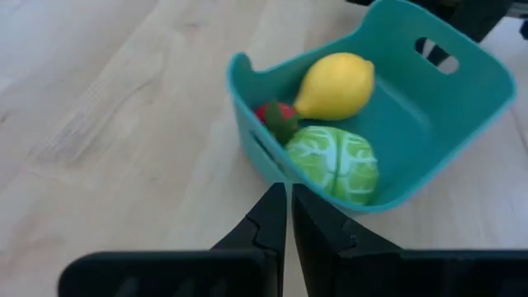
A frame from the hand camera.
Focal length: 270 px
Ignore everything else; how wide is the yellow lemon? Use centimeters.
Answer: 4.3 centimetres
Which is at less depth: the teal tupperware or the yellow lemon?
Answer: the yellow lemon
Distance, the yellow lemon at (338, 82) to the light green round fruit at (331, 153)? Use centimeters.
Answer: 5.0 centimetres
